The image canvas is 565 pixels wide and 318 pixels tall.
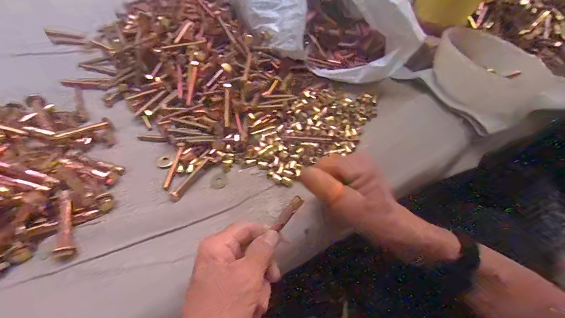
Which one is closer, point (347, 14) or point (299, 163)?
point (299, 163)

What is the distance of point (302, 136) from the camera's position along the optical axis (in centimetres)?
33.3

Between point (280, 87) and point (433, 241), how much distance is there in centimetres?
27.7

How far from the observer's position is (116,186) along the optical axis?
29.3cm

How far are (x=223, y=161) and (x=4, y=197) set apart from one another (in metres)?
0.204

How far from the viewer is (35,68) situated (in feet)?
1.324

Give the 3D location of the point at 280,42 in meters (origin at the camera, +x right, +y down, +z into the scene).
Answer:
(-0.003, -0.181, 0.397)

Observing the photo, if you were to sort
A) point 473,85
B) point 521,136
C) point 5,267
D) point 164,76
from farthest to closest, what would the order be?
1. point 473,85
2. point 164,76
3. point 521,136
4. point 5,267

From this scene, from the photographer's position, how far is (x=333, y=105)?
1.220ft

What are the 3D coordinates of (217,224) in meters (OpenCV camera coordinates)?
(-0.072, 0.073, 0.286)

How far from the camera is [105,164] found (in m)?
0.299

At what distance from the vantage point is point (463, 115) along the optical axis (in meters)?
0.351

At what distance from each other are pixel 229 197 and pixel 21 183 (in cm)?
20.3

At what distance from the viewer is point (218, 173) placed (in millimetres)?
312

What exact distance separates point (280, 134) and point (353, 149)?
99 mm

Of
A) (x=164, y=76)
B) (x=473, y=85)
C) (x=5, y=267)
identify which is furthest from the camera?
(x=473, y=85)

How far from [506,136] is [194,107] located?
39.8 cm

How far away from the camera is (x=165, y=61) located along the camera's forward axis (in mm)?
365

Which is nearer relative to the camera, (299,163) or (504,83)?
(299,163)

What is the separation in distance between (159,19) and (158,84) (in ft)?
0.289

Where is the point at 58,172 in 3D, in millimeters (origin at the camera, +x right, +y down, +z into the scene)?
(-245, 15, 280)

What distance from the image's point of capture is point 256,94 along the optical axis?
35.8 cm

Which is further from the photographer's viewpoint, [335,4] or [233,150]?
[335,4]
